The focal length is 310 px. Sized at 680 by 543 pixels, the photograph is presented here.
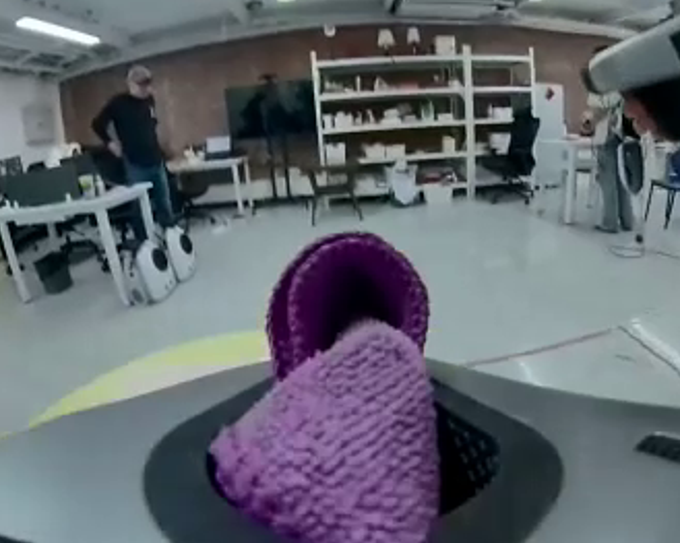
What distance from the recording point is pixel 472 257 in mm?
2159

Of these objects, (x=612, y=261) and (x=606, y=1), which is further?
(x=606, y=1)

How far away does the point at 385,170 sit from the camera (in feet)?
11.905

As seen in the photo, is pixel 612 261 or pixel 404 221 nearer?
pixel 612 261

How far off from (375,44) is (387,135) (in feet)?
4.059

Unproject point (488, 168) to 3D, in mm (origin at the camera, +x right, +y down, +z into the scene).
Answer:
(1733, -1142, 3216)

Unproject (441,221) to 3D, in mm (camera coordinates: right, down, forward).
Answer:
(988, -462, 2908)

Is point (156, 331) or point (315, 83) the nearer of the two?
point (156, 331)

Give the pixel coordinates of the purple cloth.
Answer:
(354, 480)

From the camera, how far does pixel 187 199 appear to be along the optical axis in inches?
128.57

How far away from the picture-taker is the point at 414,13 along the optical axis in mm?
2942

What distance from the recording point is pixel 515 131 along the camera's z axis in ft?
10.232

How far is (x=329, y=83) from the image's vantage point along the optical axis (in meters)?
3.190

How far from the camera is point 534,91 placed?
3.060 m

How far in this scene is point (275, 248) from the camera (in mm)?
2670

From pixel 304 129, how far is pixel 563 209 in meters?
3.087

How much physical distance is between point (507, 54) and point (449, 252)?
10.743ft

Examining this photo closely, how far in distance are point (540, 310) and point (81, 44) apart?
5.541 m
